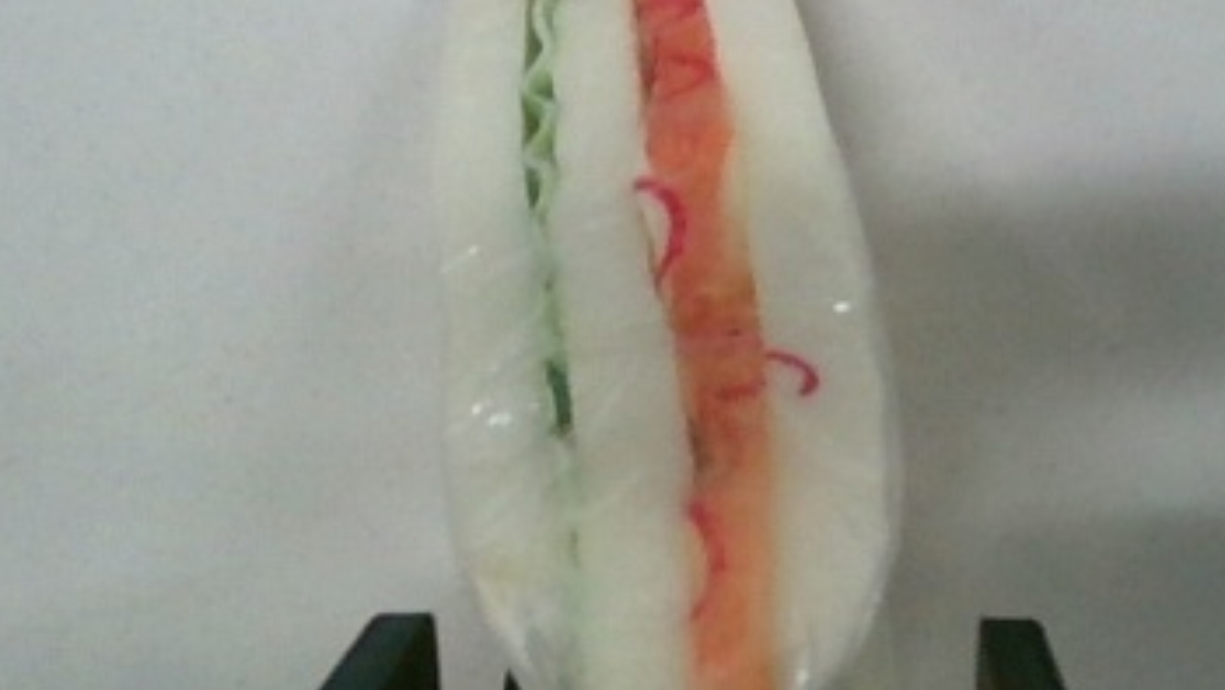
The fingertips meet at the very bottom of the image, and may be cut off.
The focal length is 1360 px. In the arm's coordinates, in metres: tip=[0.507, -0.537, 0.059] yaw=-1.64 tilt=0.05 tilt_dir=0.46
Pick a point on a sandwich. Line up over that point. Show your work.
Sandwich: at (684, 397)
Going straight down, the gripper lands at: (713, 670)
Gap right in the image ≈ -0.001 m
Gap up in the image ≈ 0.038 m
Image right, in the arm's axes = (cos(yaw), sin(yaw)) = (cos(-1.64), sin(-1.64)) = (-0.069, -0.998)
Image up, in the arm's axes = (-sin(yaw), cos(yaw)) = (0.998, -0.069)
Move = gap right × image right + gap up × image up = -0.001 × (-0.069, -0.998) + 0.038 × (0.998, -0.069) = (0.038, -0.002) m
Goal = tip + move = (0.507, -0.537) + (0.038, -0.002) = (0.545, -0.539) m
Length of the move = √(0.038² + (-0.002)²) = 0.038 m
Lined up already (within 0.02 m)? 0.038 ≥ 0.02, so no
